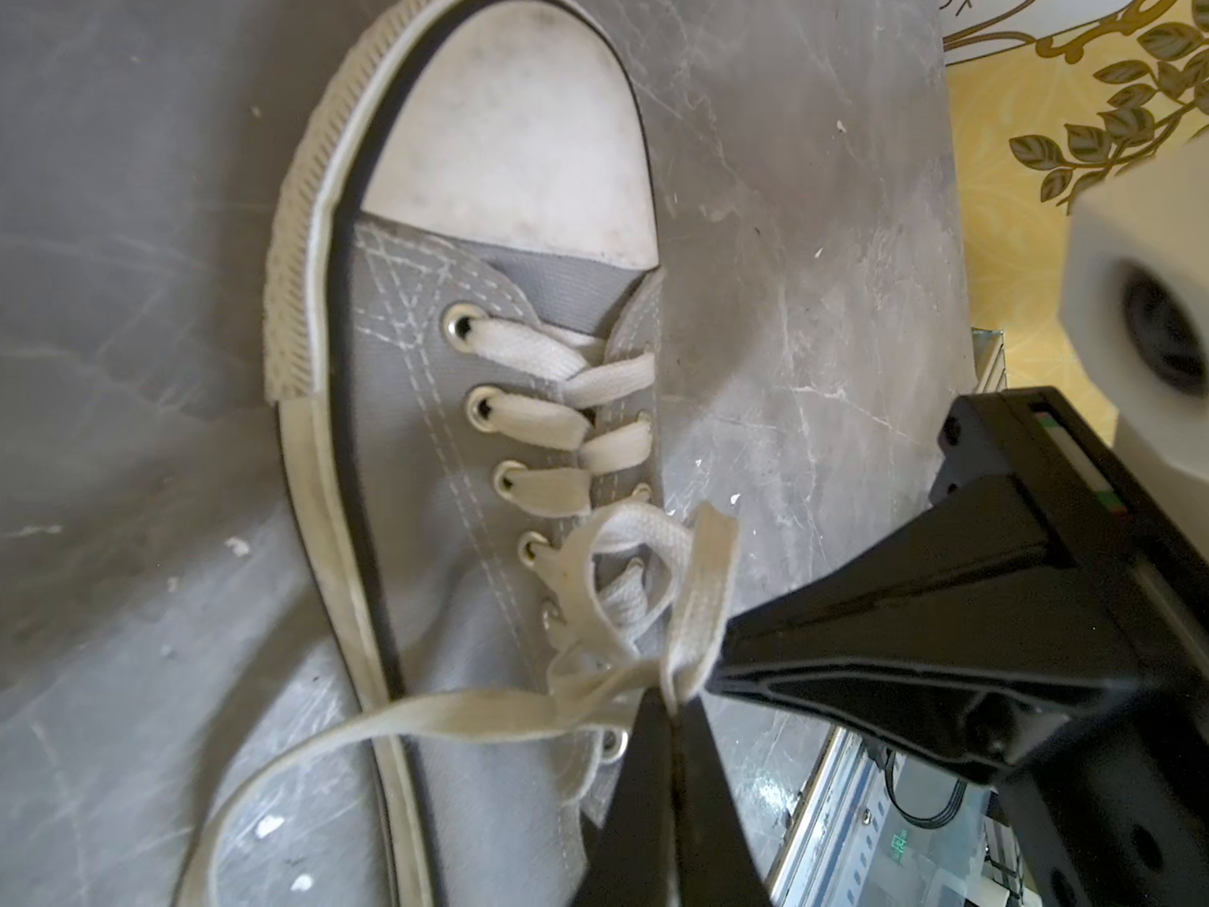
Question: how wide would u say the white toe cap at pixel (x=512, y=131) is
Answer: 5.3 cm

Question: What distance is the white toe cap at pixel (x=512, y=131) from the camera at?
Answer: 10.2 cm

